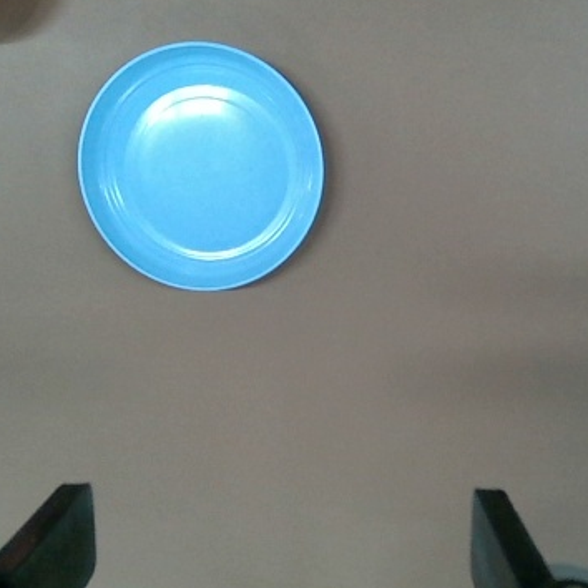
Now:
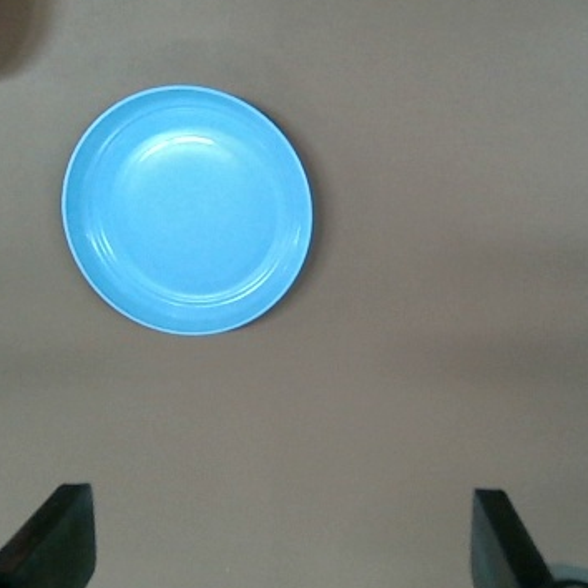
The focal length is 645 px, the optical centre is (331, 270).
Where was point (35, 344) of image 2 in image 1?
[49, 303]
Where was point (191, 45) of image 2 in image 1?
[205, 4]
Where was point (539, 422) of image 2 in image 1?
[547, 380]
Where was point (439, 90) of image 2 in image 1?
[448, 48]
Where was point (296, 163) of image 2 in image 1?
[308, 119]
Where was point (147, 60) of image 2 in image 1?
[161, 19]
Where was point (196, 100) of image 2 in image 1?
[210, 57]
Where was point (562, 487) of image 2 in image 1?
[570, 446]
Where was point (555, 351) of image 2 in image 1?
[563, 308]
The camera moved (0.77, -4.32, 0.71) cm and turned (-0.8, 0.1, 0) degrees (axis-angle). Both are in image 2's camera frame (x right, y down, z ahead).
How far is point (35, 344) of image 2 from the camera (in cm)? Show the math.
Same point in image 1: (49, 303)
Lens distortion: small
Without the rotation = (49, 303) rotated by (0.8, -0.1, 0) degrees = (48, 294)
Disparity in y = 294 - 344 = -50 px
Pixels from centre = 294 - 270 = 24 px
Depth = (focal length · move down - pixels from centre · move ahead) / disparity = (645 · (-4.32) - 24 · 0.71) / (-50) = (-2786.4 - 17.04) / (-50) = -2803.44 / (-50) = 56.1 cm
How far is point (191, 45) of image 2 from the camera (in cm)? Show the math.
Same point in image 1: (205, 4)
Lens distortion: small
Without the rotation = (205, 4) rotated by (0.8, -0.1, 0) degrees = (203, -7)
Disparity in y = -7 - 45 = -52 px
Pixels from centre = -7 - 270 = -277 px
Depth = (focal length · move down - pixels from centre · move ahead) / disparity = (645 · (-4.32) - (-277) · 0.71) / (-52) = (-2786.4 - (-196.67)) / (-52) = -2589.73 / (-52) = 49.8 cm
